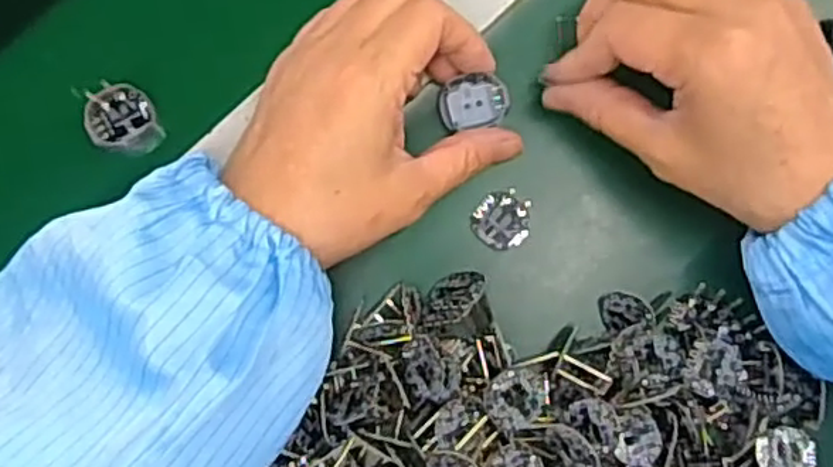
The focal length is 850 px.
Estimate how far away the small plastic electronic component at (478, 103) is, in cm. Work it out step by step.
Opposite edges: (437, 103), (510, 103)
Physical size ~ 3.1 cm
Size in the image = 510 - 437 = 73 px
Distance = focal length * physical size / size in the image = 850 * 3.1 / 73 = 36.1 cm
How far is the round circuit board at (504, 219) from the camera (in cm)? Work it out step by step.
Opposite edges: (502, 190), (502, 250)
Physical size ~ 2.6 cm
Size in the image = 250 - 190 = 60 px
Distance = focal length * physical size / size in the image = 850 * 2.6 / 60 = 36.8 cm
